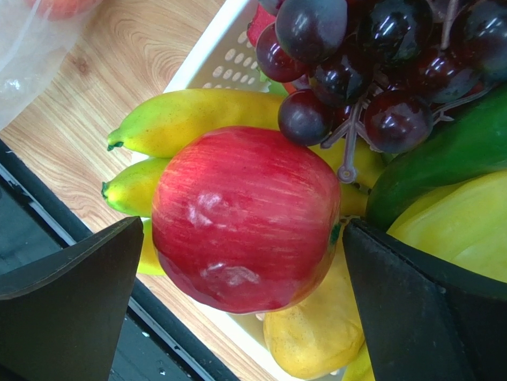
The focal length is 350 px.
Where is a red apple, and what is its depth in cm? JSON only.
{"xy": [244, 216], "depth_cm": 11.7}
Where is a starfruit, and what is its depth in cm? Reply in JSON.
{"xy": [501, 223], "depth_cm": 12.5}
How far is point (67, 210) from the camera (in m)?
0.336
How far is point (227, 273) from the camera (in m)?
0.120
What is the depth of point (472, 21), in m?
0.085
